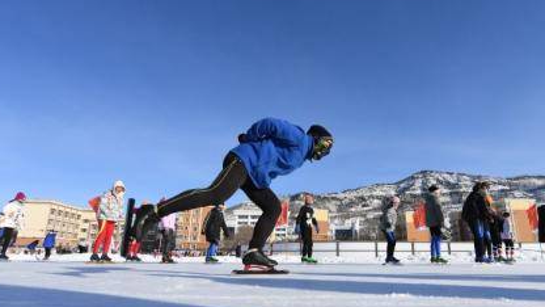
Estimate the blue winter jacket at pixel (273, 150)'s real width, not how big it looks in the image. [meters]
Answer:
0.52 m
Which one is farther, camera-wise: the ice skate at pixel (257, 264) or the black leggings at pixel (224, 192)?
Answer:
the ice skate
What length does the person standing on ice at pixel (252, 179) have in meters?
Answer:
1.57 m
